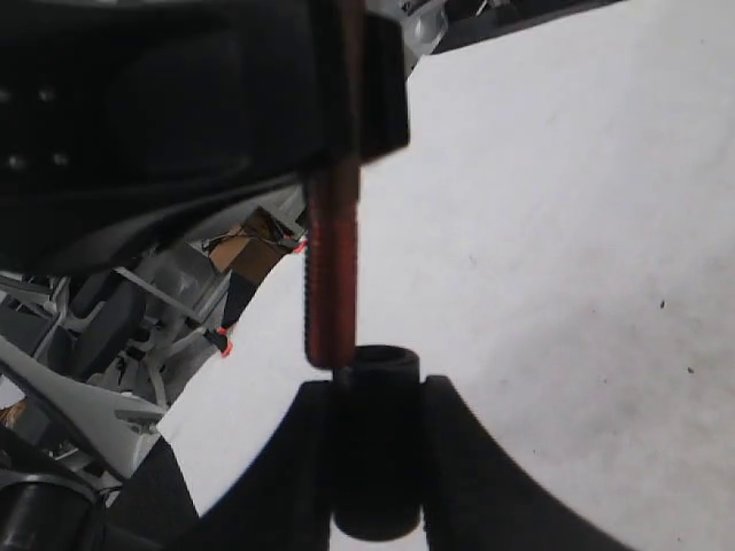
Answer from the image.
Depth-wise, of the black sleeve at pixel (376, 441) and point (617, 355), the nearer is the black sleeve at pixel (376, 441).
Depth-wise, of point (424, 156) and point (337, 243), the nearer is point (337, 243).
Depth-wise, of point (190, 448) and point (582, 246), the nearer is point (582, 246).
Depth-wise, of point (609, 459) and point (515, 265), the nearer is point (609, 459).
